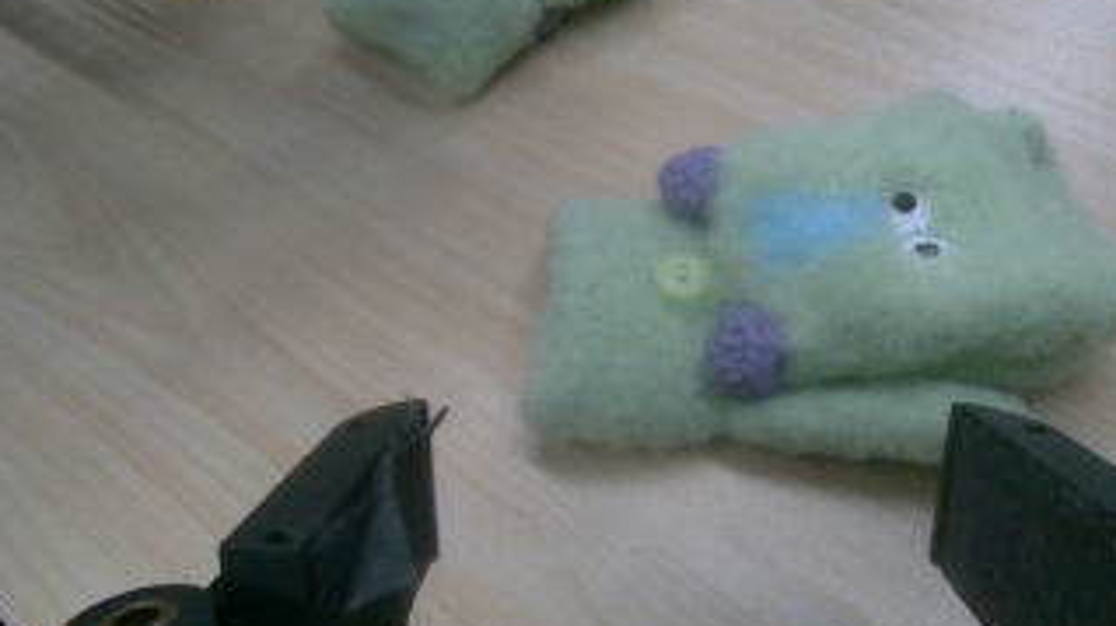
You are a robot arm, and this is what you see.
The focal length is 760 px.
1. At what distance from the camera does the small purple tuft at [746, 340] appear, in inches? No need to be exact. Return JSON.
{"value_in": 5}
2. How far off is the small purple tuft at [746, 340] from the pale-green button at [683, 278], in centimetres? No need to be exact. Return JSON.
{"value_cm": 2}
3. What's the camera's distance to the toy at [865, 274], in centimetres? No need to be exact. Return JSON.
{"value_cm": 13}
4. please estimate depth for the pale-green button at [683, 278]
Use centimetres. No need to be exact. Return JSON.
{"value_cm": 15}
